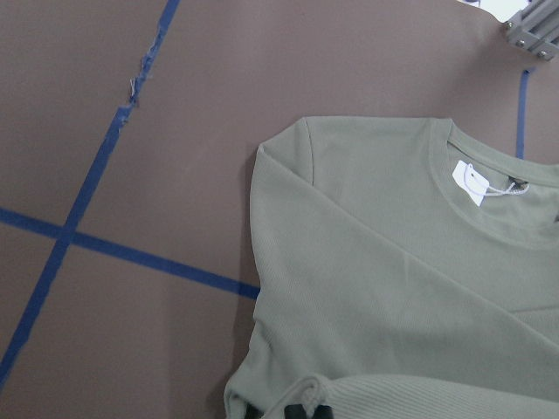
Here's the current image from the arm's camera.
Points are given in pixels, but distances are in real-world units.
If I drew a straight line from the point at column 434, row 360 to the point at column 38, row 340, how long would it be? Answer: 312 mm.
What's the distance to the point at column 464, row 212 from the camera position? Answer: 409 mm.
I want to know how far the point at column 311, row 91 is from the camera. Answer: 400 mm.
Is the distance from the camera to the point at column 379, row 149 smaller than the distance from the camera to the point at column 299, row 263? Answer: No.
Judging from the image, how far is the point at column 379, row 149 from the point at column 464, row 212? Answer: 107 mm.
